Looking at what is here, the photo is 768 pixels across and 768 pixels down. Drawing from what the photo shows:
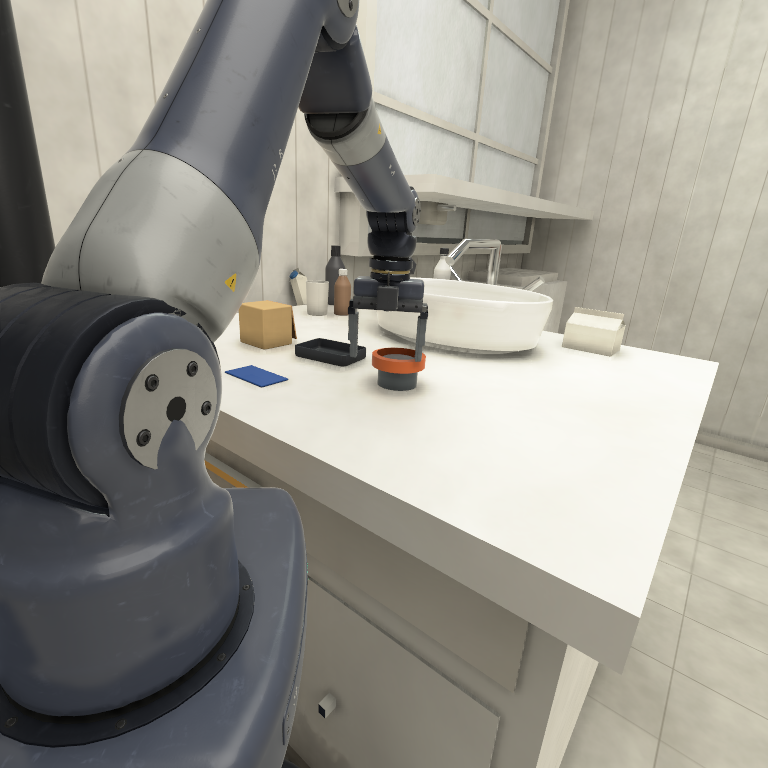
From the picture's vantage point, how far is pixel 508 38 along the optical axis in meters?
2.149

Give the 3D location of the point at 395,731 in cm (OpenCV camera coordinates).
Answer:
(1.7, 51.7, 66.2)

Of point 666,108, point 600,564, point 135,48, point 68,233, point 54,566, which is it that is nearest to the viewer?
point 54,566

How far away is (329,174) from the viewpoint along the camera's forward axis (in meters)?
1.588

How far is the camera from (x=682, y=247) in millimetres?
2528

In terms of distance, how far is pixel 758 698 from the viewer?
45.91 inches

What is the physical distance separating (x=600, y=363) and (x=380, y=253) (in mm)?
632

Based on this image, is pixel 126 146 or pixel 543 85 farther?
pixel 543 85

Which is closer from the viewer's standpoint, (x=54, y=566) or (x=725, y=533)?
(x=54, y=566)

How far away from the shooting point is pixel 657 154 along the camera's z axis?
2502 millimetres

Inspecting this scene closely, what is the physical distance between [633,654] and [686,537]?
742mm

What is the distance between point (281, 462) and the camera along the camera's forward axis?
0.590 meters

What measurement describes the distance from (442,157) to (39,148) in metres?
1.512

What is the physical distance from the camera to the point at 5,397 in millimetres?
196

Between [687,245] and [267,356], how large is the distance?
2.615 meters

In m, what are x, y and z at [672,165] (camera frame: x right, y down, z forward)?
(1.601, -1.213, 2.472)

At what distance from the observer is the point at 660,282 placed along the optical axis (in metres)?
2.631

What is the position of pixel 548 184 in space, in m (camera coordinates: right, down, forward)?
(1.068, -1.295, 2.891)

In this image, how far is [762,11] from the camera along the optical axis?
212.7cm

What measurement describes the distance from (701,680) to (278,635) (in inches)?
56.68

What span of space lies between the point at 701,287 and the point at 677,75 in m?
1.131

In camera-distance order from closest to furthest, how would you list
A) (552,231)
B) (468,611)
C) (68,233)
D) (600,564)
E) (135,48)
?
(68,233) < (600,564) < (468,611) < (135,48) < (552,231)

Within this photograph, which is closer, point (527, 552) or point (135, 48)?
point (527, 552)
